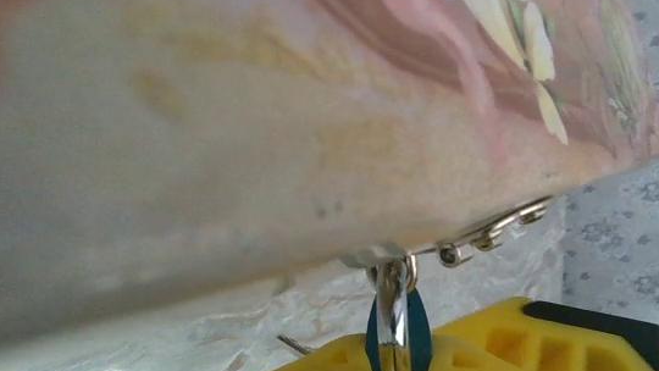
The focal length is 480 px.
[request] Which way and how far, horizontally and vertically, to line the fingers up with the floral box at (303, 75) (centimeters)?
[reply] 1.1 centimetres left, then 6.0 centimetres up
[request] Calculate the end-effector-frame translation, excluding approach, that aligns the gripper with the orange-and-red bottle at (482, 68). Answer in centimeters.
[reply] Not found
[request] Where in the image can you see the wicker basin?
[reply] Not visible
